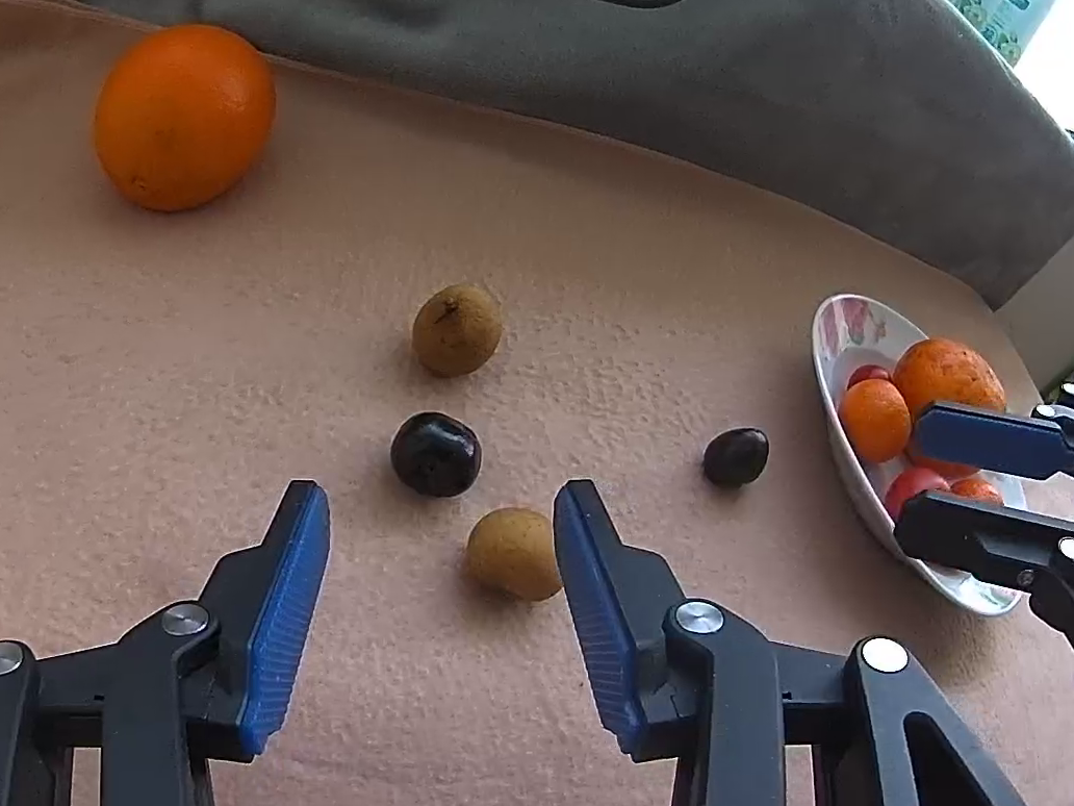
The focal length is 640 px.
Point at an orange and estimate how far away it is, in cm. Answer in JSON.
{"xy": [185, 107], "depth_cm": 18.8}
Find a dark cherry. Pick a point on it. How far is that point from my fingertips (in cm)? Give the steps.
Where the fingertips would meet: at (441, 498), depth: about 13.1 cm
Dark cherry: at (434, 450), depth: about 16.8 cm
Ahead = object depth - fingertip depth = 16.8 - 13.1 = 3.7 cm
Right of the fingertips: about -0.2 cm
Down from the fingertips: about -0.3 cm
Total distance = sqrt(ahead^2 + right^2 + down^2) = sqrt(3.7^2 + (-0.2)^2 + (-0.3)^2) = 3.7 cm
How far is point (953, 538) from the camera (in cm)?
11.2
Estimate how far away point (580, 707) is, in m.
0.144
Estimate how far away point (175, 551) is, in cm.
14.0
